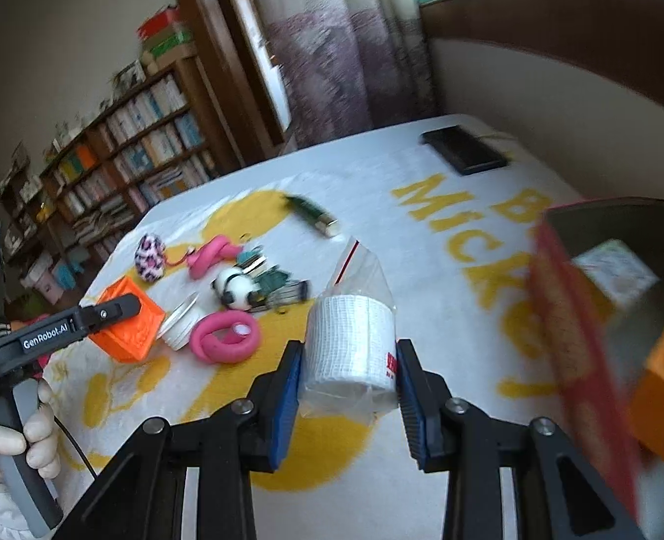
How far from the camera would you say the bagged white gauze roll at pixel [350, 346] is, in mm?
101
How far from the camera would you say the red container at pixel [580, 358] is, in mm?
112
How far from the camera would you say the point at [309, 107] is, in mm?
735
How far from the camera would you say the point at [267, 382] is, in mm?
90
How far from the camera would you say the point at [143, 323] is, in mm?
212
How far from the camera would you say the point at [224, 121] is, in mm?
1561
